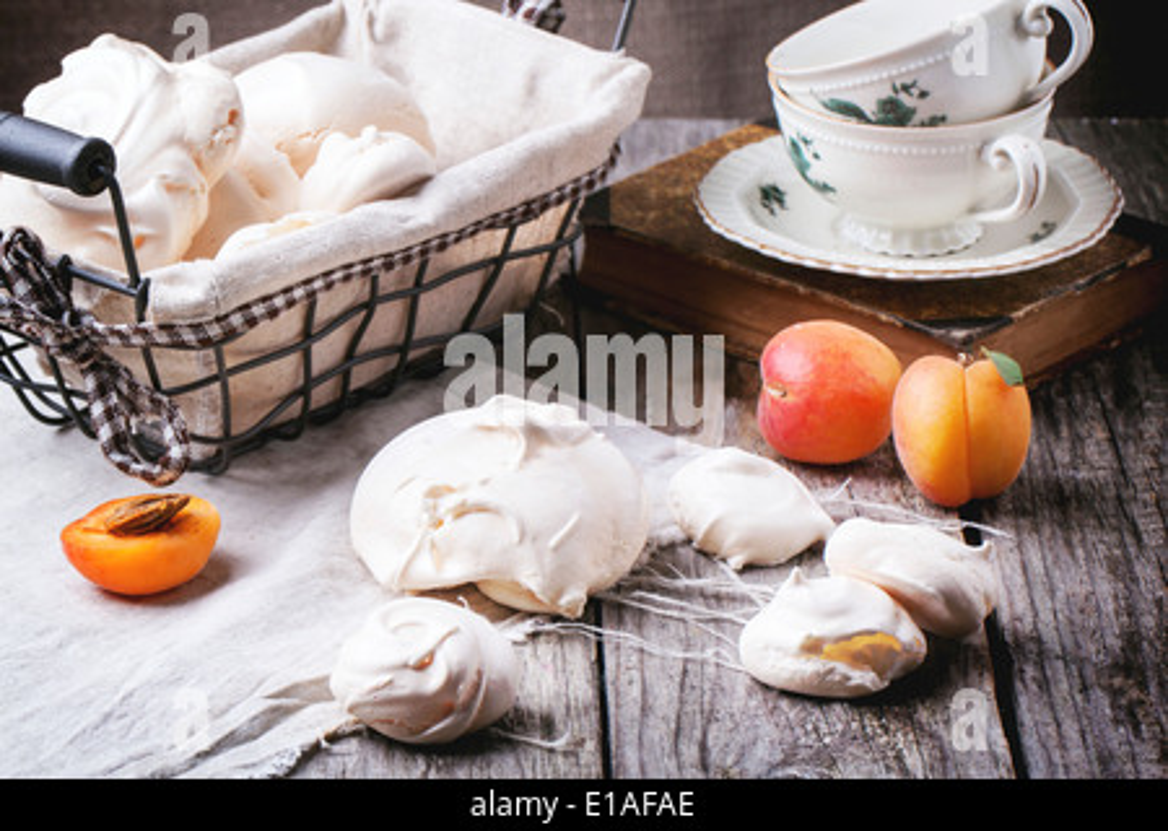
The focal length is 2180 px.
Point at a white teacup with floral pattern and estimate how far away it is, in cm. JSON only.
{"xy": [920, 175], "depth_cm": 77.9}
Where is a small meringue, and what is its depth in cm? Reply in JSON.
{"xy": [325, 102], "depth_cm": 76.2}
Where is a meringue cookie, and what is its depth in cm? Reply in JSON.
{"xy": [502, 507], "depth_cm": 65.6}
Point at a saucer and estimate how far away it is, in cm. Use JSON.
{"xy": [816, 224], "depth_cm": 83.6}
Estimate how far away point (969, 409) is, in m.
0.701
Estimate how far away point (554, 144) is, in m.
0.756
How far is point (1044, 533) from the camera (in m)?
0.704
